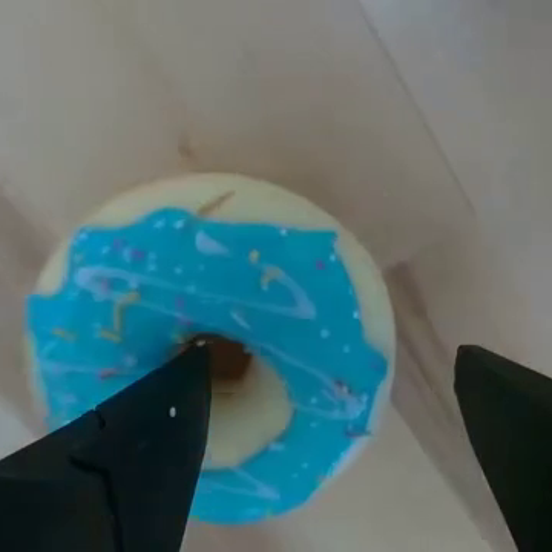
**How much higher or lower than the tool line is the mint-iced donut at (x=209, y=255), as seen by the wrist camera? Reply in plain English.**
Moving 1.1 inches up aligns it.

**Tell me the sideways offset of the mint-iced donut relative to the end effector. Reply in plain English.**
About 1.0 inches left.

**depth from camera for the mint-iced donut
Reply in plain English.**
About 3.7 inches from the camera.

